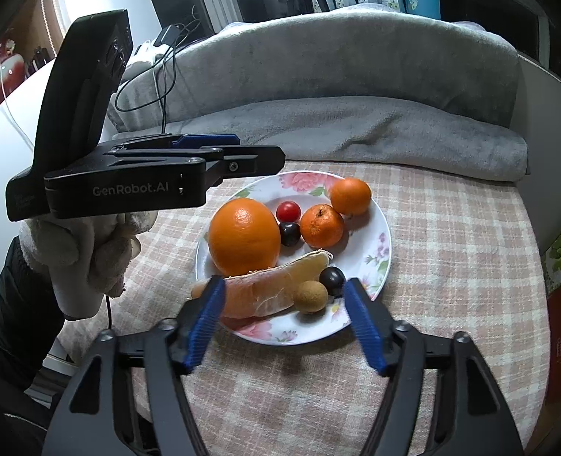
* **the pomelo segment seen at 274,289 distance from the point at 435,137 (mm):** 255
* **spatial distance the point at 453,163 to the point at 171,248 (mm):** 378
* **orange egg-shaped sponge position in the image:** Orange egg-shaped sponge not found.
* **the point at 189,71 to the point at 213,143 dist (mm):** 240
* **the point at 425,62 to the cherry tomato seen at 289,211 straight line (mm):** 256
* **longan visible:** YES.
